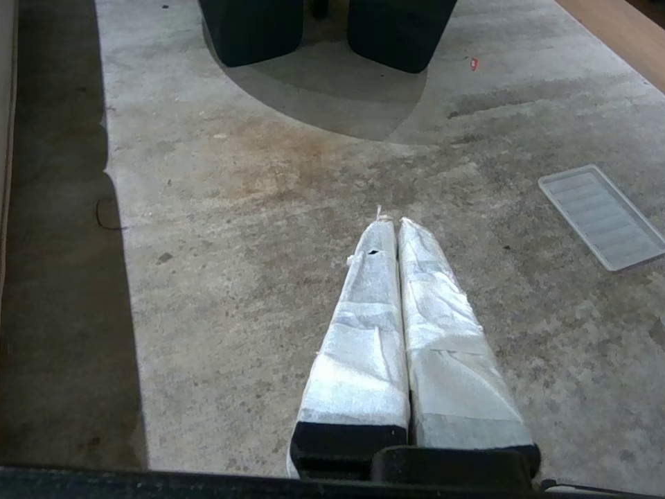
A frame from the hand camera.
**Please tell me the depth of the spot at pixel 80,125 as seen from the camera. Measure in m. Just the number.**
1.02

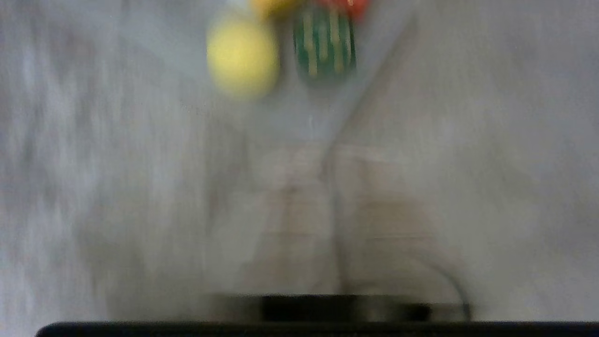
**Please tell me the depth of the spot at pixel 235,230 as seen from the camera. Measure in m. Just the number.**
0.38

